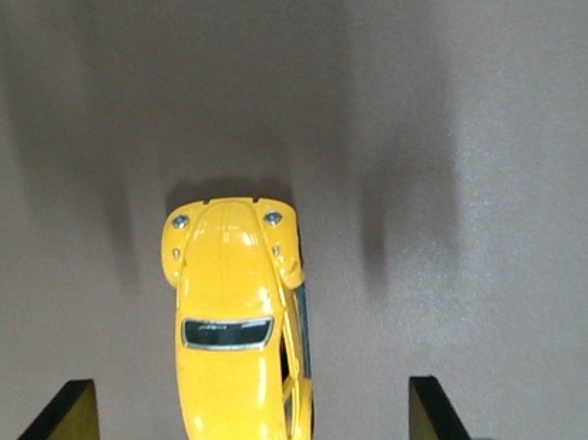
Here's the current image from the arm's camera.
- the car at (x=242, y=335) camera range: 0.165 meters
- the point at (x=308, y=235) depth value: 0.193 meters
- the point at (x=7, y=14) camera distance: 0.181 meters
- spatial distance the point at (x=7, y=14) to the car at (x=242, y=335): 0.133 meters
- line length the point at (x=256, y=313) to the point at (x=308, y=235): 0.039 meters
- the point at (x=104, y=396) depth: 0.220 meters
